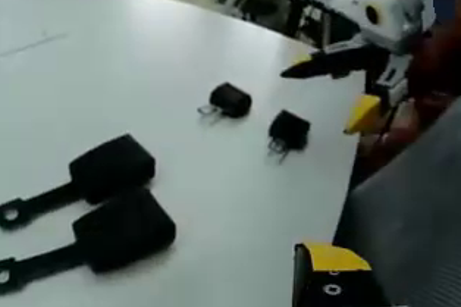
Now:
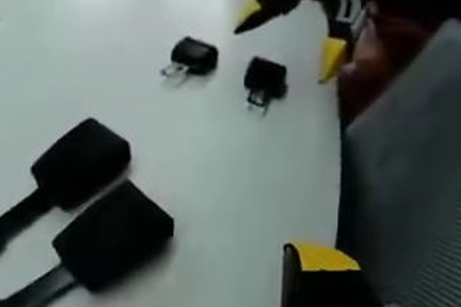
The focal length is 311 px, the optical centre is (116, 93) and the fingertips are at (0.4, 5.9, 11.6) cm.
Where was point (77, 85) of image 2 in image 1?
[122, 107]
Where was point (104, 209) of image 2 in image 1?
[121, 207]
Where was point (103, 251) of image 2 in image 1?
[113, 240]
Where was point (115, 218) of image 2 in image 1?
[129, 216]
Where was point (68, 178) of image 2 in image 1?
[97, 178]
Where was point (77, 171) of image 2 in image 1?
[106, 174]
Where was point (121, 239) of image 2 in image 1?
[129, 232]
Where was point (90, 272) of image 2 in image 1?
[97, 255]
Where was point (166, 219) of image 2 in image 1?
[170, 224]
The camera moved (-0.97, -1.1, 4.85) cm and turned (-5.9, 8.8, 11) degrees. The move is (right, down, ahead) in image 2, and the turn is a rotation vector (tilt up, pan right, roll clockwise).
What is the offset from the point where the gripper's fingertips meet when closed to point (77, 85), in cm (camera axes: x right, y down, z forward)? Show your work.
In image 1: (122, 107)
Lens distortion: small
With the camera's turn undone = (122, 107) rotated by (5.9, -8.8, -11) degrees = (74, 78)
Parallax in y = 78 − 85 = -7 px, too small to triangulate
Depth ≈ 36.2 cm
Right of the camera ≈ -4.7 cm
Down from the camera ≈ -0.9 cm
From the fingertips = (right, down, depth) − fingertips = (-4.7, -0.9, 36.2) − (0.4, 5.9, 11.6) = (-5.1, -6.8, 24.6) cm
Between the fingers? no
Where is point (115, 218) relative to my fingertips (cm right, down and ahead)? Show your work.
In image 1: (129, 216)
Lens distortion: small
With the camera's turn undone = (129, 216) rotated by (5.9, -8.8, -11) degrees = (101, 180)
Parallax in y = 180 − 218 = -38 px
Pixels from centre = 180 − 93 = 87 px
Depth = (focal length × move down − pixels from centre × move ahead) / parallax = (311 × (-1.1) − 87 × 4.85) / (-38) = (-342.1 − 421.95) / (-38) = -764.05 / (-38) = 20.1 cm
Right of the camera ≈ -0.1 cm
Down from the camera ≈ 8.5 cm
From the fingertips = (right, down, depth) − fingertips = (-0.1, 8.5, 20.1) − (0.4, 5.9, 11.6) = (-0.5, 2.6, 8.5) cm
Between the fingers? no
